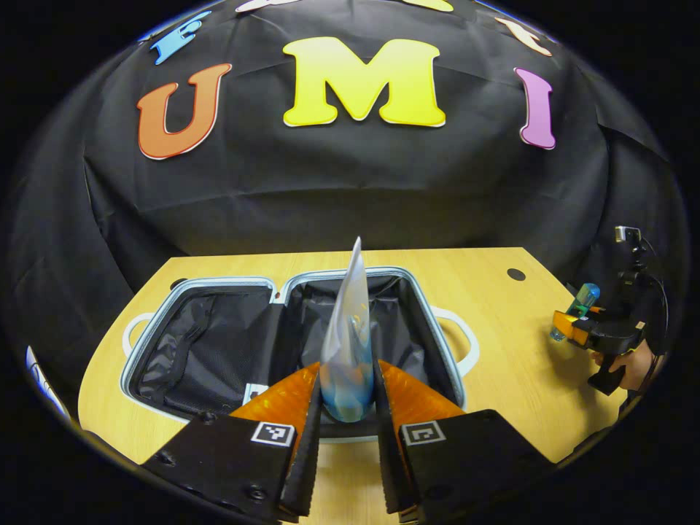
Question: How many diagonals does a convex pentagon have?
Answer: A convex pentagon has five diagonals.

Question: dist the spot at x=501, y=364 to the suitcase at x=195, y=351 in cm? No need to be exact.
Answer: ~46 cm

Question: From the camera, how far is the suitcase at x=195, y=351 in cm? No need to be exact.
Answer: ~26 cm

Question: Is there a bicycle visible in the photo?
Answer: No, there is no bicycle visible in the photo.

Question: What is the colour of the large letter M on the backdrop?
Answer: The large letter M is yellow.

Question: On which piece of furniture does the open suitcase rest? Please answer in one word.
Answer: Table

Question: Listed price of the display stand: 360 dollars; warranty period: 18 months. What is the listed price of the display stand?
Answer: The listed price of the display stand is 360 dollars.

